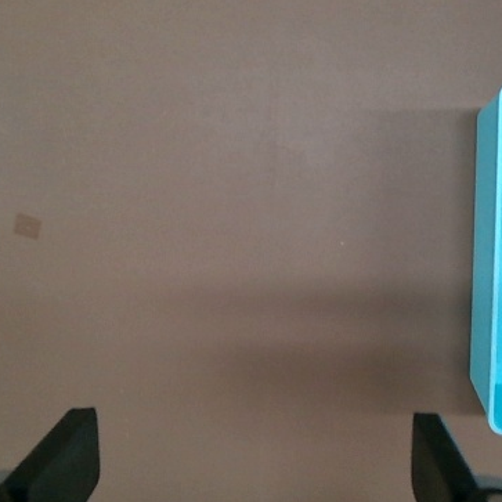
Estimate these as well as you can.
Along where the gripper points, the separation between its tips and the bin located at column 484, row 260 is thirty-six centimetres.
The arm's lateral step to align the jaws with the bin located at column 484, row 260 is twenty centimetres to the right.
